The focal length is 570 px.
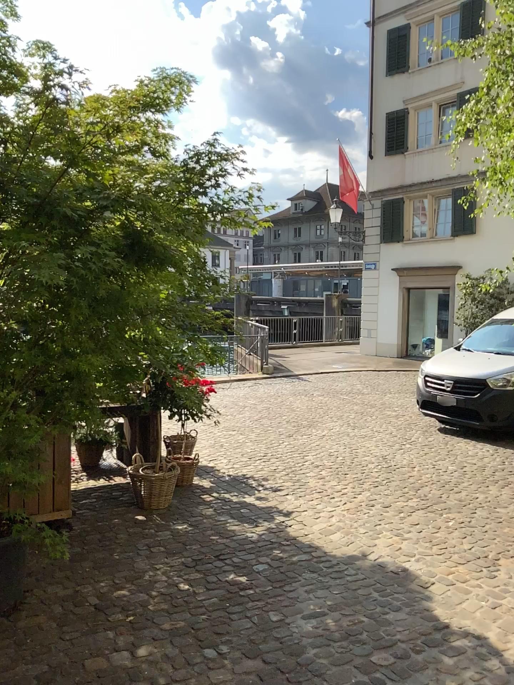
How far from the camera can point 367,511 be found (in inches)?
175

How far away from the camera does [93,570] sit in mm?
3398

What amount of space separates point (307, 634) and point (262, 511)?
1.79 m

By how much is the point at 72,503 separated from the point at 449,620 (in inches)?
121

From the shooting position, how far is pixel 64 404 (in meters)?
3.11

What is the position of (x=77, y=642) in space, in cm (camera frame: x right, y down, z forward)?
(-84, 140, 264)

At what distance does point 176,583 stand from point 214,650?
2.34 ft

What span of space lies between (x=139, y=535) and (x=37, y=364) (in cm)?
167

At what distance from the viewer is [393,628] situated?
279 cm

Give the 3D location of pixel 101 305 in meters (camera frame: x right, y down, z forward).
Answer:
(-0.82, -0.19, 2.99)

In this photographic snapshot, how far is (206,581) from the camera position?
3.29 metres

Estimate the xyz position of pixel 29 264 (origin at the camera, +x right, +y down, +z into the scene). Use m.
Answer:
(-0.96, -0.32, 2.39)

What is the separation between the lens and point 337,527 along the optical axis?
13.6ft

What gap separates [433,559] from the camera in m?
3.59

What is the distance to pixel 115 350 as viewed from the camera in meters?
3.15

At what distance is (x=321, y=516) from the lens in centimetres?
438
